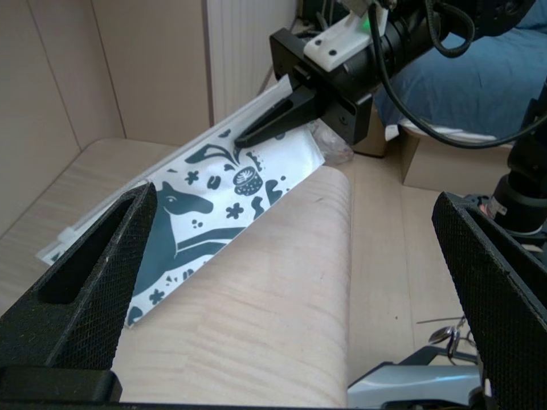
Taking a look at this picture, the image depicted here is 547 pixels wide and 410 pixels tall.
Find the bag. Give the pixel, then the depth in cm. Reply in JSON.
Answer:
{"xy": [208, 205], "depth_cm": 30.2}

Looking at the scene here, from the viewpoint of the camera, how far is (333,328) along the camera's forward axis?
0.317 m

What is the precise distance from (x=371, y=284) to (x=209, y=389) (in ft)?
3.355

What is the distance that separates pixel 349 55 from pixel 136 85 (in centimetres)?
27.7

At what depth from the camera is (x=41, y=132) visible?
0.402 metres

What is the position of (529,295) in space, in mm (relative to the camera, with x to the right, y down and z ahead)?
(54, 19, 78)

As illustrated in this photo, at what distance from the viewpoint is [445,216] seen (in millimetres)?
113

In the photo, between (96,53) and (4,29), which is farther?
(96,53)

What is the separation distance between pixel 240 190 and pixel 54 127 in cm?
25.9

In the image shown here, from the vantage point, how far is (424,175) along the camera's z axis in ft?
4.877

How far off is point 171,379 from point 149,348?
0.033m

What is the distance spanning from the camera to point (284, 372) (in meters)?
0.286

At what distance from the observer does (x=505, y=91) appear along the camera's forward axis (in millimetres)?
1191

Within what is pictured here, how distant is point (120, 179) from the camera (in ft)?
1.464

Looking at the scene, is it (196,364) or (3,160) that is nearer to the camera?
(196,364)

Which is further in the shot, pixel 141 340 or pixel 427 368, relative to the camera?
pixel 427 368

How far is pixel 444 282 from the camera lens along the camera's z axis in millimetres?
1241

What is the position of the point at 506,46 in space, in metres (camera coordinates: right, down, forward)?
(0.784, -0.533, 1.260)
